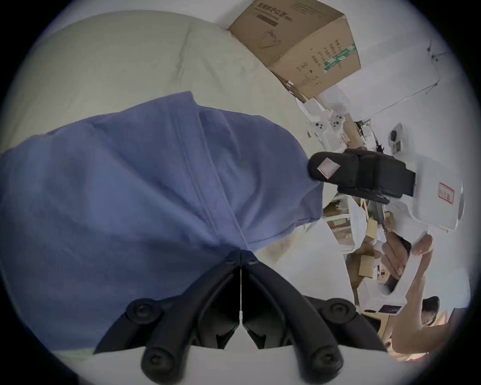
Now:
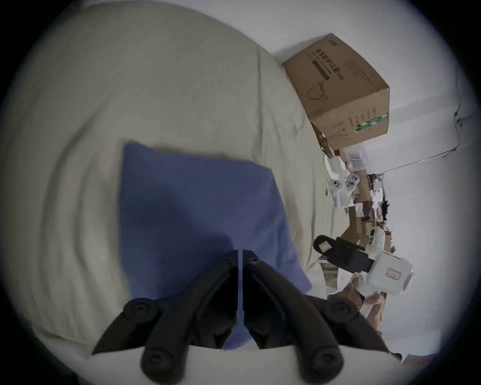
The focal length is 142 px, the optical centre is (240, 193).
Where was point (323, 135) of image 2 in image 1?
[290, 83]
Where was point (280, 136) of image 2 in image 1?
[217, 73]
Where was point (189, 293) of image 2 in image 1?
on the gripper
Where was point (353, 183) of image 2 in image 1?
[339, 123]
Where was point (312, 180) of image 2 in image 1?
[282, 117]
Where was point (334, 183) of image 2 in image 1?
[316, 124]
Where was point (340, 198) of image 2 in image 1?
[329, 140]
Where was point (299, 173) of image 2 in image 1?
[256, 107]
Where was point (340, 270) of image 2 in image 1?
[351, 224]
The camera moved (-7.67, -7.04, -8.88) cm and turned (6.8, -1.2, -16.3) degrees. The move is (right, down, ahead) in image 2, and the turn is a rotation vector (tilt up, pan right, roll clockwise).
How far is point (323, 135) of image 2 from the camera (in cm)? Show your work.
Same point in image 1: (290, 83)
Lens distortion: too large to triangulate
Estimated depth ≈ 74.3 cm
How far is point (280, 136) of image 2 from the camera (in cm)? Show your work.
Same point in image 1: (217, 73)
Lens distortion: too large to triangulate
Estimated depth ≈ 32.8 cm
